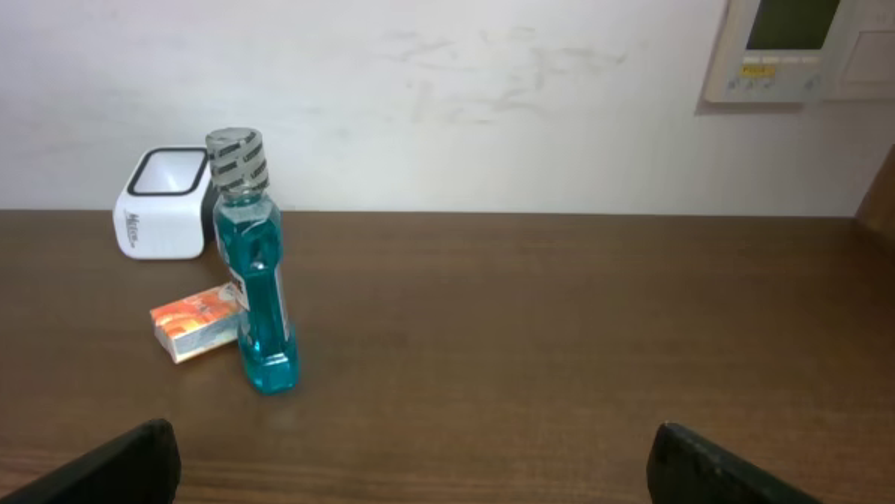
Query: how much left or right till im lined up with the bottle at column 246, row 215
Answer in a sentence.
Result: The sideways correction needed to align the end effector with the bottle at column 246, row 215 is 3.8 inches to the left.
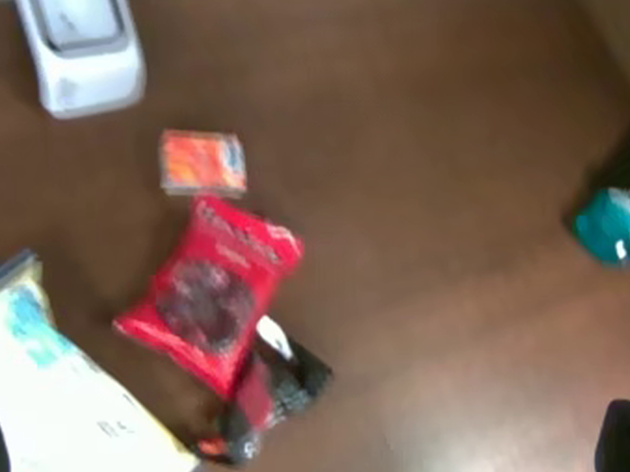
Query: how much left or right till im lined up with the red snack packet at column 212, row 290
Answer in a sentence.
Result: The sideways correction needed to align the end effector with the red snack packet at column 212, row 290 is 3.2 inches to the left.
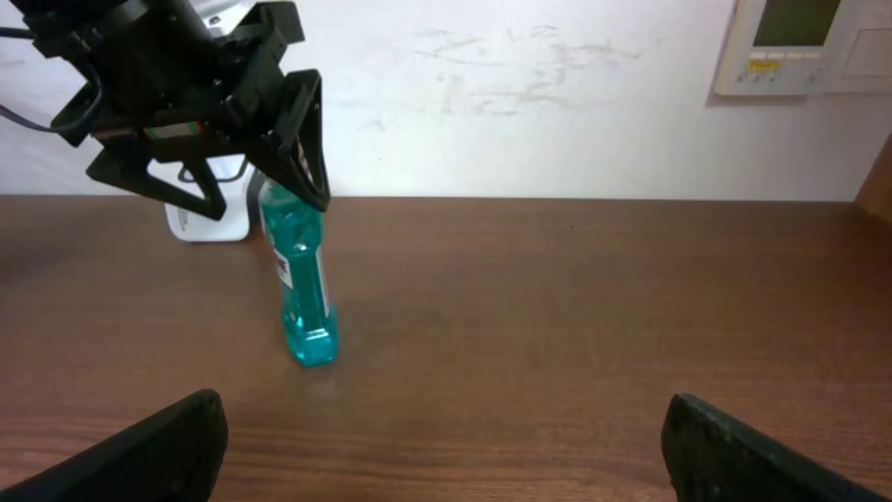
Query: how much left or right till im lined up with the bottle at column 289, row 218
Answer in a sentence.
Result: The sideways correction needed to align the end effector with the bottle at column 289, row 218 is 3.8 inches to the left.
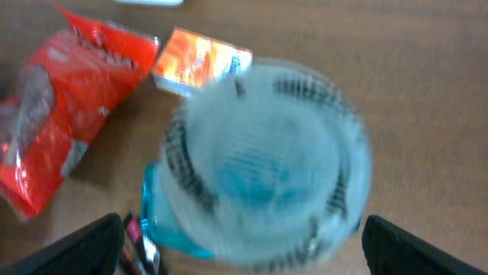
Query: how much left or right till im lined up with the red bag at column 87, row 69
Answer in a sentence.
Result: The sideways correction needed to align the end effector with the red bag at column 87, row 69 is 4.5 inches to the left.
